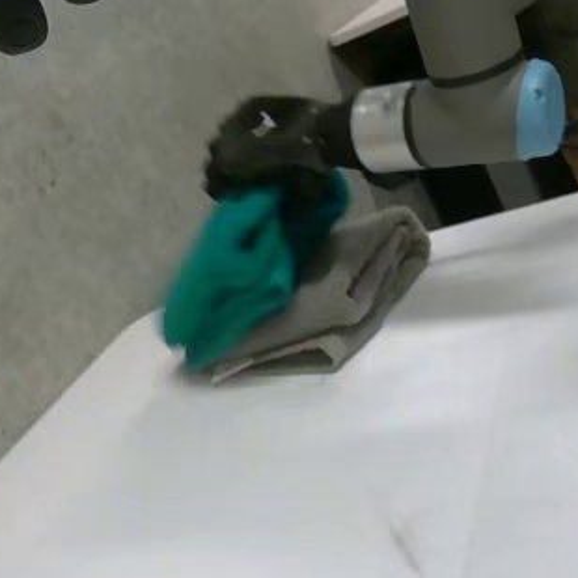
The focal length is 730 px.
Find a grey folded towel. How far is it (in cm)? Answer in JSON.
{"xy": [347, 291], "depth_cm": 60.3}
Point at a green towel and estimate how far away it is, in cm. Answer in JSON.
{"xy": [245, 275], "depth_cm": 60.2}
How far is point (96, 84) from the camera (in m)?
1.037
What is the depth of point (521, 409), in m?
0.457
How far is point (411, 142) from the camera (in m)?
0.527
